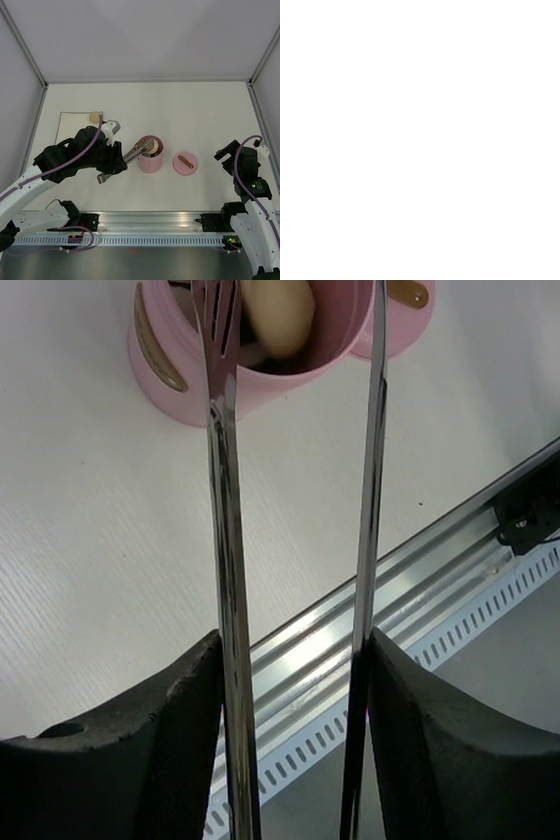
the metal rail at (x=437, y=539) left or right of hand - Right.
the metal rail at (x=437, y=539) forward distance from tips along the approach axis - 9.4 inches.
fingertip approach offset of the pink lid at (x=402, y=327) - 12.8 inches.
required lateral move for the pink lid at (x=402, y=327) - Right.
